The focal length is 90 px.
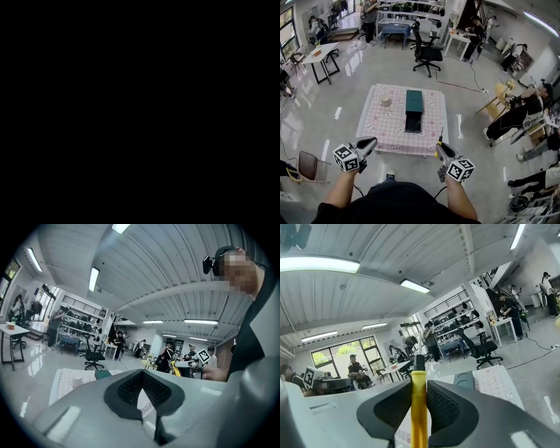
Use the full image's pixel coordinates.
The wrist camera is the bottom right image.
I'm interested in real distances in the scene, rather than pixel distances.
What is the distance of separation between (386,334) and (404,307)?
2.30 meters

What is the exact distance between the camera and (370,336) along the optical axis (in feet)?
15.79

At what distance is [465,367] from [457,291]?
813.4cm

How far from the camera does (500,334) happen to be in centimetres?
288.3

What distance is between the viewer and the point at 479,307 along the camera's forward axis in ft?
9.59

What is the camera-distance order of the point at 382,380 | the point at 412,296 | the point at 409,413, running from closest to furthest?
the point at 409,413 < the point at 412,296 < the point at 382,380

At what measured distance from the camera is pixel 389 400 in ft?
0.24

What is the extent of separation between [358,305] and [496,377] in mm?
3194

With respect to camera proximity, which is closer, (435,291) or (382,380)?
(435,291)

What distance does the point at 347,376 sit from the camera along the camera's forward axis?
3509 mm

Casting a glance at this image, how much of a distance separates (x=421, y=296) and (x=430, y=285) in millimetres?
1356

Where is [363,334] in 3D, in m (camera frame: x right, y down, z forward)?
(-3.144, -0.121, 4.538)

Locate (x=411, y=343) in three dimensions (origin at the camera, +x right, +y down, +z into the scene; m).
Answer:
(-0.626, 0.519, 6.238)

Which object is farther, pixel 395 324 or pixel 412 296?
pixel 395 324

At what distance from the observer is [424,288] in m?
2.37

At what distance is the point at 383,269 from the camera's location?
1.56 metres

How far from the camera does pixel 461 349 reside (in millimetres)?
2660

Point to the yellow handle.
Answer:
[418,413]

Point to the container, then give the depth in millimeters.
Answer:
(463, 379), 587 millimeters
